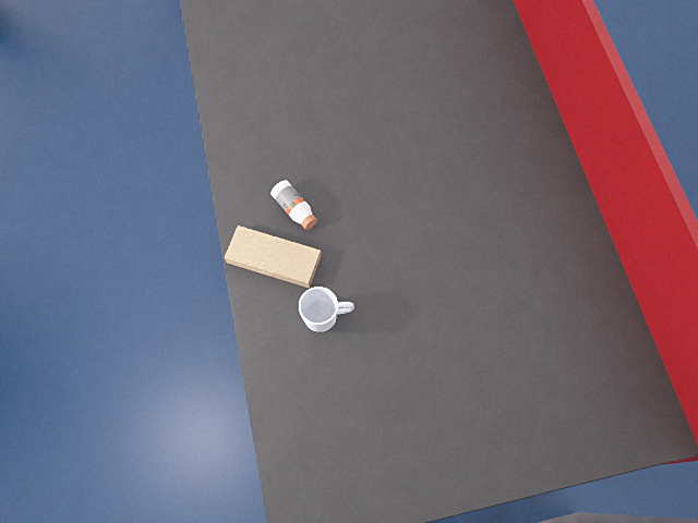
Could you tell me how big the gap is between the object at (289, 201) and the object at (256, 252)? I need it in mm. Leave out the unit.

36

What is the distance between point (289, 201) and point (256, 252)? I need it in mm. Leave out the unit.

120

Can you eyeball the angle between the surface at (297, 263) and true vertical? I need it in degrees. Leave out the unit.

90

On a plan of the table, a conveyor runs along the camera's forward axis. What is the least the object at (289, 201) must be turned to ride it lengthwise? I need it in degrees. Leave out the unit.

38

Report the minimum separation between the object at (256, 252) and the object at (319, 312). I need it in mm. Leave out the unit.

27

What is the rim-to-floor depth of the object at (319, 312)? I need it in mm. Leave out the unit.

64

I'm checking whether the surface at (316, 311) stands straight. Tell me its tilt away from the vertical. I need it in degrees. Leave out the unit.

90

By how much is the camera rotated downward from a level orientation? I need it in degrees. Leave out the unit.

69

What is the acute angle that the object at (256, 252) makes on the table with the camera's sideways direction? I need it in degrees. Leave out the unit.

18

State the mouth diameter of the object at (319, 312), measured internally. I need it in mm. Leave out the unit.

65

